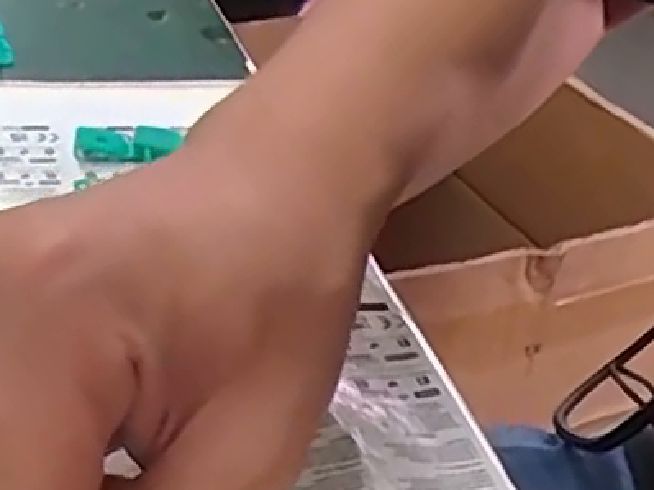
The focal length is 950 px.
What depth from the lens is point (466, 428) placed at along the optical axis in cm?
27.5

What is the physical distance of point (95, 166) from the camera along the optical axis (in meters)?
0.368

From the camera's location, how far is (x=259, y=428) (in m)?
0.170

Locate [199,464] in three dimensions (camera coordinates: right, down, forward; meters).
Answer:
(-0.023, 0.040, 0.168)

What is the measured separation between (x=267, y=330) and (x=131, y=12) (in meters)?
0.396

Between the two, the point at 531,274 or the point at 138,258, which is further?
the point at 531,274

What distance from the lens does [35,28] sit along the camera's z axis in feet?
1.577

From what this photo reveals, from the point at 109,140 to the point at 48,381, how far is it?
9.68 inches

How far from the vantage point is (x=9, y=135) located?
0.377 meters

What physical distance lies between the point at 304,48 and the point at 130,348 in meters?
0.131

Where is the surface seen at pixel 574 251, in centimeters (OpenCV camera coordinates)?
(18.0, 0.5, 71.5)

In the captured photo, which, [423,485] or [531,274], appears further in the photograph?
[531,274]

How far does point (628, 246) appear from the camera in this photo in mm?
744

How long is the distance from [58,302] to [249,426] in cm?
4.4

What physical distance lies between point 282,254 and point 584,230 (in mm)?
566

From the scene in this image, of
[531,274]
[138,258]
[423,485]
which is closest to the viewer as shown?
[138,258]

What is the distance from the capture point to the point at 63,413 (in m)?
0.146

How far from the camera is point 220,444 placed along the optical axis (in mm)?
169

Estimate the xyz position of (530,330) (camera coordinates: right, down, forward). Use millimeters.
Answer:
(154, 65, 739)

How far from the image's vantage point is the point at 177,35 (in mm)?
503

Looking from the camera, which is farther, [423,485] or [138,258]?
[423,485]

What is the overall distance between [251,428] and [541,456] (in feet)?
0.759

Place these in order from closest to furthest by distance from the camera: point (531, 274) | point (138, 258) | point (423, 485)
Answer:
point (138, 258) → point (423, 485) → point (531, 274)
